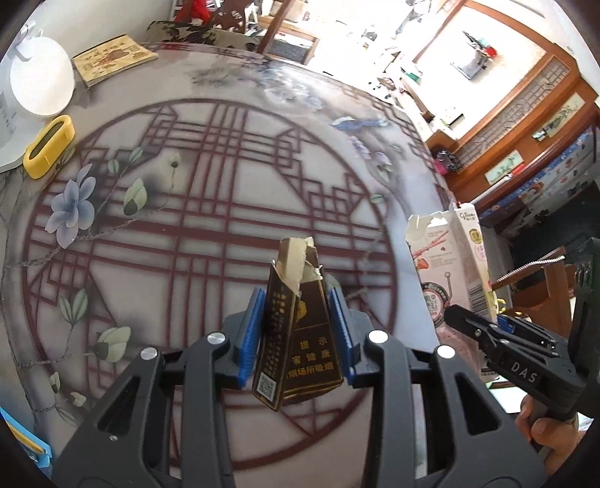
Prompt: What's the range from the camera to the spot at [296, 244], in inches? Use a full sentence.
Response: Measured from the camera, the spot at [296, 244] is 4.5 inches away.

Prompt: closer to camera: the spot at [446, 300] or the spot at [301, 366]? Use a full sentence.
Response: Between the spot at [446, 300] and the spot at [301, 366], the one that comes first in depth is the spot at [301, 366].

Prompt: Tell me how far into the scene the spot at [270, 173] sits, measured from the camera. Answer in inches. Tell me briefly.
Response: The spot at [270, 173] is at a depth of 10.0 inches.

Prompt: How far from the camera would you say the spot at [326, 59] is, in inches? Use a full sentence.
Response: The distance from the camera to the spot at [326, 59] is 99.1 inches.

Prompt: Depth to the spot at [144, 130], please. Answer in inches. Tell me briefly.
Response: The depth of the spot at [144, 130] is 8.4 inches.

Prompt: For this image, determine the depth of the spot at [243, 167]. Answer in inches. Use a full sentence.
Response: Looking through the camera, the spot at [243, 167] is about 9.6 inches away.

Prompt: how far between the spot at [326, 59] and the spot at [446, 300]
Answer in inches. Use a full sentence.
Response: Between the spot at [326, 59] and the spot at [446, 300], the distance is 136.1 inches.

